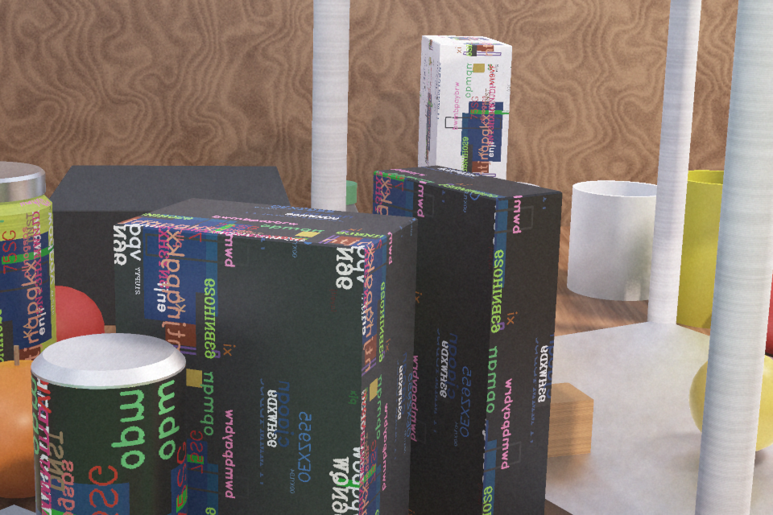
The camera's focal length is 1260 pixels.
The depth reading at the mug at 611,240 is 1.062 m.
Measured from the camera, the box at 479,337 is 0.559 m away.
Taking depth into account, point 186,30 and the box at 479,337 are 0.867 m apart.
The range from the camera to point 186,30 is 1.340 m.
